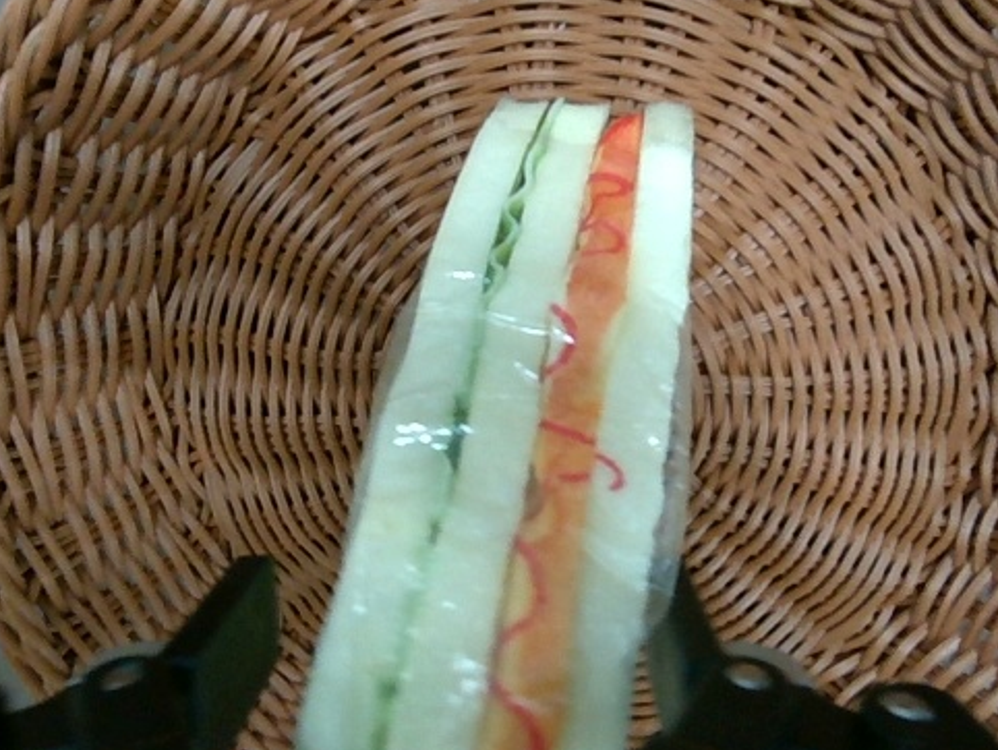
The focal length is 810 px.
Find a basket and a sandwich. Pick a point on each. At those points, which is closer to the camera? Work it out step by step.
Basket: at (127, 235), depth ≈ 20.5 cm
Sandwich: at (520, 483), depth ≈ 12.8 cm
Depths: 12.8 < 20.5
Closer to the camera: sandwich
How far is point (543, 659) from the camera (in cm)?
11.8
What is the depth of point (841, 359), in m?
0.20
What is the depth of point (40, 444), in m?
0.20
